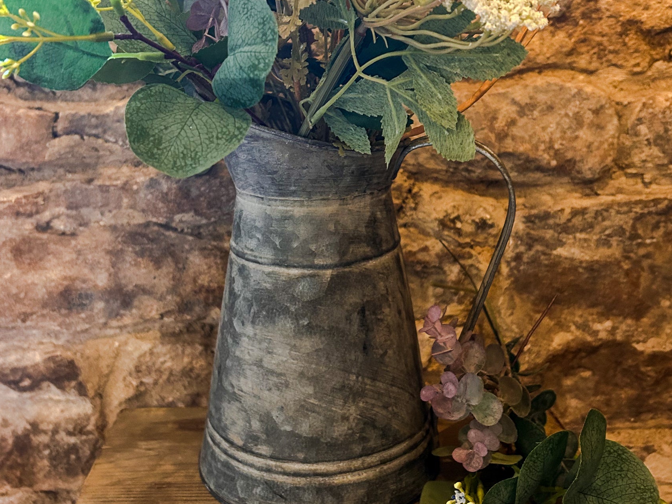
[INFO] more remote of the pitcher handle and the spot at pixel x=669, y=327: The spot at pixel x=669, y=327.
[INFO] depth reading for the spot at pixel x=38, y=254: 70.8 centimetres.
[INFO] farther from lens, the spot at pixel x=151, y=260 or the distressed metal pitcher: The spot at pixel x=151, y=260.
[INFO] real distance the pitcher handle at pixel x=503, y=233 to the distressed metal pitcher at pixel x=317, y=342: 13.2 centimetres.
[INFO] depth of the spot at pixel x=178, y=385: 72.8 centimetres.
[INFO] the spot at pixel x=178, y=385 to the spot at pixel x=669, y=327 straight line: 40.4 centimetres.
